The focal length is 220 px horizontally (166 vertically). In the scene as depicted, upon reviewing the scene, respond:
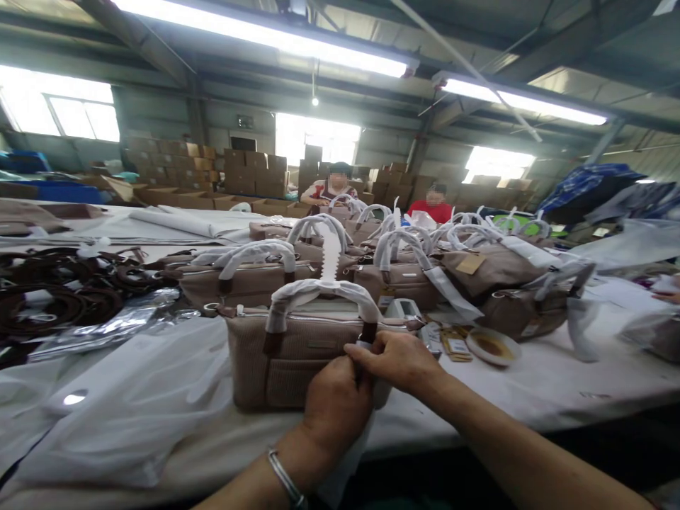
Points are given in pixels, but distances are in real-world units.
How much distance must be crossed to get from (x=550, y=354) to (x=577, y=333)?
0.362 ft

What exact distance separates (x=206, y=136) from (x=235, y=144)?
2.668 feet

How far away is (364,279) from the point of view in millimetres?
596

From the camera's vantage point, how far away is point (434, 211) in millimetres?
2159

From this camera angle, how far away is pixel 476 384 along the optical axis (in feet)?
1.470

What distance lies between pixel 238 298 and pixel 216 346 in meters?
0.130

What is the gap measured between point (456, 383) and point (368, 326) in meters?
0.132

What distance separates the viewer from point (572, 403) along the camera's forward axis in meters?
0.422

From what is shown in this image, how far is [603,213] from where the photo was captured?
52.31 inches

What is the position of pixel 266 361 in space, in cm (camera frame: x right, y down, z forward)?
(-10.7, 21.0, 32.9)

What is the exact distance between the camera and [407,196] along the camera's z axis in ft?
19.633

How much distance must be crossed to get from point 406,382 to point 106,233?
4.473ft

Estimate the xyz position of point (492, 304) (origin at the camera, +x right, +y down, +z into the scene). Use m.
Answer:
(0.418, 0.180, 0.582)

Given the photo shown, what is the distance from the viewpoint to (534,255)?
0.566 meters

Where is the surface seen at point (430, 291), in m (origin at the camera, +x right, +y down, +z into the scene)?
(0.278, 0.148, 0.655)

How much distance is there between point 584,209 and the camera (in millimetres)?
1605

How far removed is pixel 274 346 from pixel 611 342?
969 millimetres

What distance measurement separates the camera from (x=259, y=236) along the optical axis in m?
0.992
